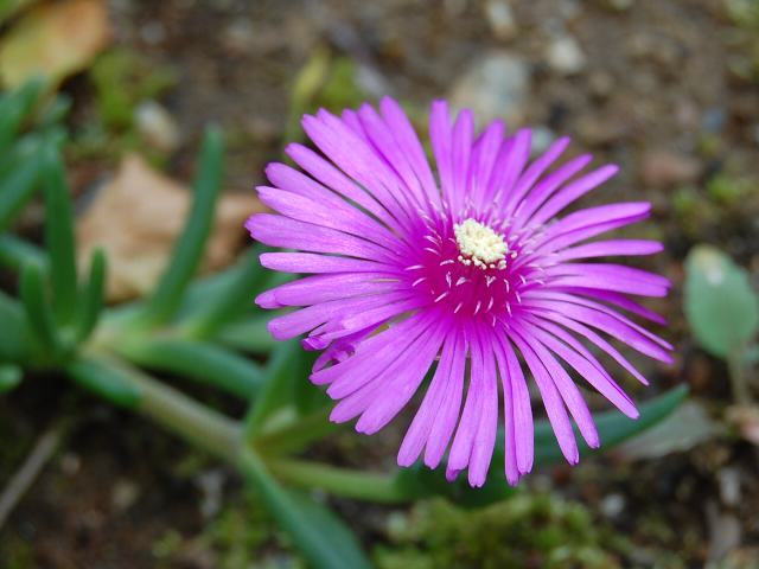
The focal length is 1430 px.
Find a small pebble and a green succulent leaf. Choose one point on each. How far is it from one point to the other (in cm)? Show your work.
Small pebble: at (157, 126), depth ≈ 20.9 cm
Green succulent leaf: at (543, 452), depth ≈ 14.3 cm
Gap across the image ≈ 6.3 cm
Depth gap = 20.9 − 14.3 = 6.6 cm
Straight-line distance = √(gap across the image² + depth gap²) = √(6.3² + 6.6²) = 9.1 cm
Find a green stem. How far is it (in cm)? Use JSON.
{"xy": [165, 407], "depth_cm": 17.1}
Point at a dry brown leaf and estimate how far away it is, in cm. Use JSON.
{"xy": [152, 227], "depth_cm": 19.8}
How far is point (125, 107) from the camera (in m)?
0.208
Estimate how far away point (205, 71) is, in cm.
21.8
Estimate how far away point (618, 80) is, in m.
0.220
